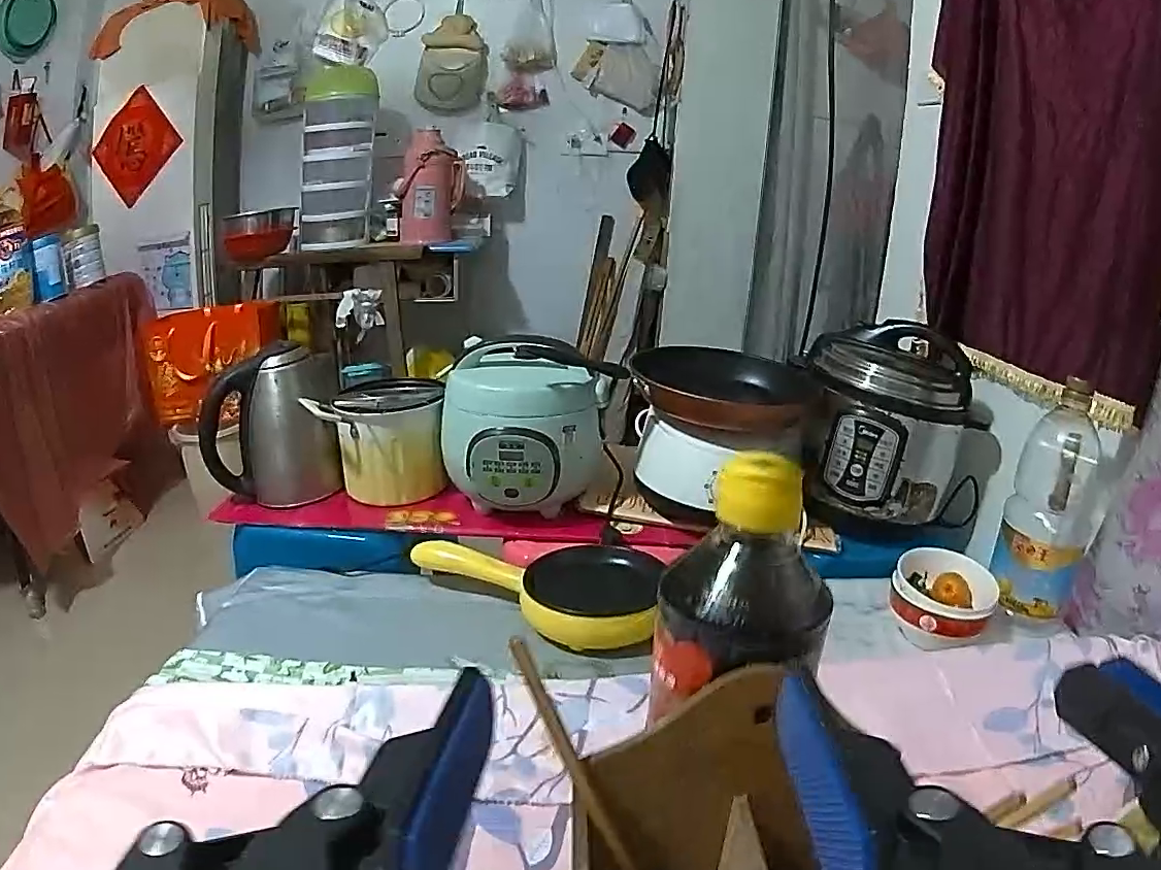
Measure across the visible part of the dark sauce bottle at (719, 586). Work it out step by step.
Real size ≈ 7.2 cm
Edge pixels: (659, 583), (830, 593)
Size in the image = √((830 − 659)² + (593 − 583)²) = 171 px
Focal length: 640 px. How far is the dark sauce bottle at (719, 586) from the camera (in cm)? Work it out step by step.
Distance = focal length × real size / size in the image = 640 × 7.2 / 171 = 26.9 cm
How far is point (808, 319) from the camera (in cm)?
210.9
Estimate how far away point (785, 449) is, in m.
0.805
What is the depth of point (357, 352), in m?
1.761
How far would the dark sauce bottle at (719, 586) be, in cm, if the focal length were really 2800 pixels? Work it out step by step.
Distance = focal length × real size / size in the image = 2800 × 7.2 / 171 = 117.9 cm
